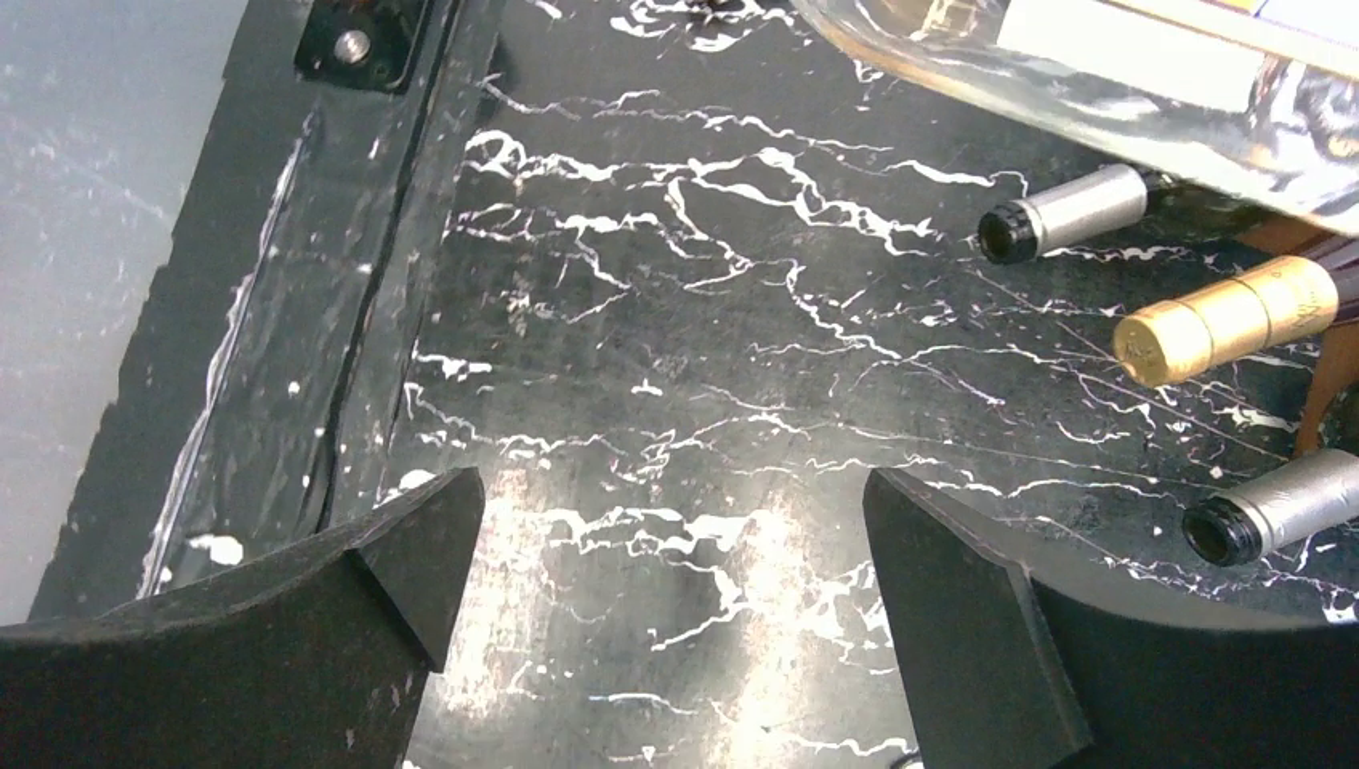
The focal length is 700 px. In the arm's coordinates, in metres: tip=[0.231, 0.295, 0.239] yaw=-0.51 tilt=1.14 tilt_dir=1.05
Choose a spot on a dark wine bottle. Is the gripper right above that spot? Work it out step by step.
Dark wine bottle: at (1290, 297)
Spot straight below the gripper: (660, 539)
Offset right in the image ≈ 0.214 m
Offset up in the image ≈ 0.070 m
Image right, in the arm's axes = (cos(yaw), sin(yaw)) = (cos(-0.51), sin(-0.51)) = (0.873, -0.488)
Image up, in the arm's axes = (-sin(yaw), cos(yaw)) = (0.488, 0.873)
Move = offset right · image right + offset up · image up = 0.214 · (0.873, -0.488) + 0.070 · (0.488, 0.873) = (0.221, -0.043) m
Target = tip + move = (0.231, 0.295) + (0.221, -0.043) = (0.452, 0.252) m
Length of the move = √(0.221² + (-0.043)²) = 0.225 m
Lined up (within 0.02 m)? 0.225 ≥ 0.02, so no
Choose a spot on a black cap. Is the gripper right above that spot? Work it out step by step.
Black cap: at (1007, 236)
Spot straight below the gripper: (660, 539)
Offset right in the image ≈ 0.155 m
Offset up in the image ≈ 0.127 m
Image right, in the arm's axes = (cos(yaw), sin(yaw)) = (cos(-0.51), sin(-0.51)) = (0.873, -0.488)
Image up, in the arm's axes = (-sin(yaw), cos(yaw)) = (0.488, 0.873)
Move = offset right · image right + offset up · image up = 0.155 · (0.873, -0.488) + 0.127 · (0.488, 0.873) = (0.197, 0.035) m
Target = tip + move = (0.231, 0.295) + (0.197, 0.035) = (0.428, 0.330) m
Length of the move = √(0.197² + 0.035²) = 0.200 m
Lined up (within 0.02 m)? 0.200 ≥ 0.02, so no
